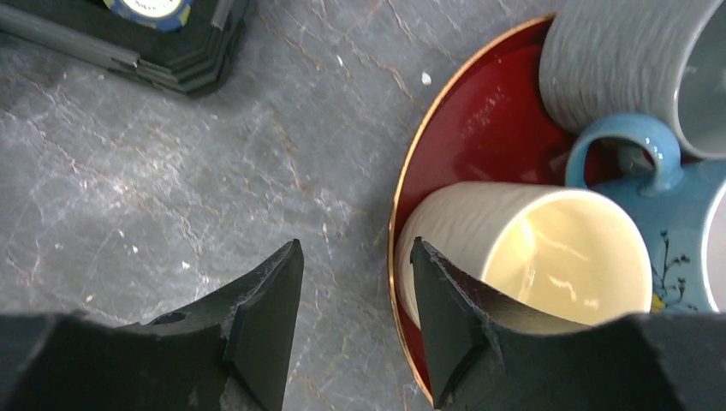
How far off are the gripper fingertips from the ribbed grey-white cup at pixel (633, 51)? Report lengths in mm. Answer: 159 mm away.
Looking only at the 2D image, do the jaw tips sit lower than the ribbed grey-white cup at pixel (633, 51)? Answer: Yes.
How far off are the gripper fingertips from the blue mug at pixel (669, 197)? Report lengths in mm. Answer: 142 mm away.
